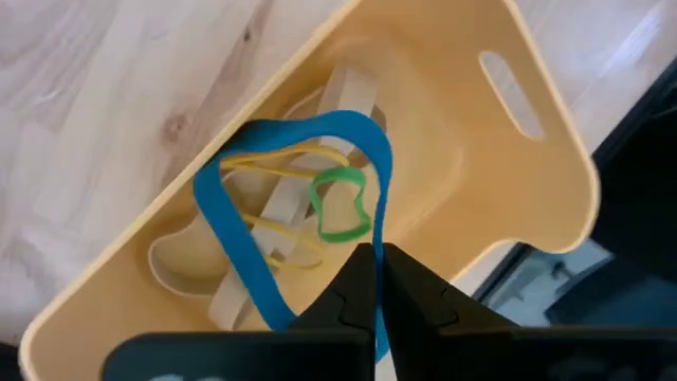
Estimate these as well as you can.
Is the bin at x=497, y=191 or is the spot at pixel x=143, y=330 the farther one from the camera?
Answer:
The bin at x=497, y=191, by depth.
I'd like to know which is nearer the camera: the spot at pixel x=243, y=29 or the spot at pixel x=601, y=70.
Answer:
The spot at pixel x=243, y=29 is the nearer one.
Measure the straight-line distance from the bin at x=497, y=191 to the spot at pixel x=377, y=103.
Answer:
That's roughly 3.2 inches.
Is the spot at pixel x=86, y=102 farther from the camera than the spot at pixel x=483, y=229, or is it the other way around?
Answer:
The more distant is the spot at pixel x=483, y=229.
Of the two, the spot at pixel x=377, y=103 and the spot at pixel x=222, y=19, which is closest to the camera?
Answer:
The spot at pixel x=222, y=19 is closer to the camera.
